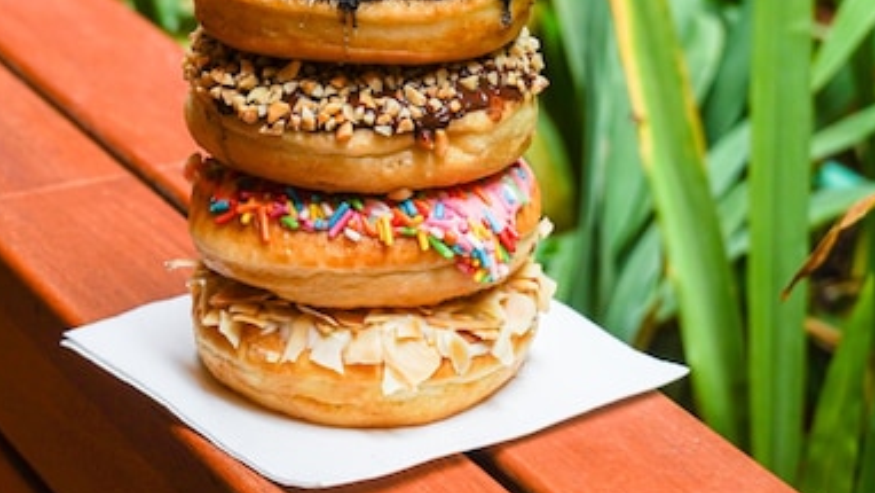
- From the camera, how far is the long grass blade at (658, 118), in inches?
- Approximately 39.3 in
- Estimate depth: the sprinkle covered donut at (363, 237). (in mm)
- Approximately 803 mm
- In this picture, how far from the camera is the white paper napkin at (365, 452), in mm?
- Approximately 811 mm
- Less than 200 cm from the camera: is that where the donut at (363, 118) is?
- Yes
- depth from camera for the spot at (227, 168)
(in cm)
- Approximately 83.2 cm
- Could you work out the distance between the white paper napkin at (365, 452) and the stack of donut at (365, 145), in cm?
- Approximately 8.1 cm
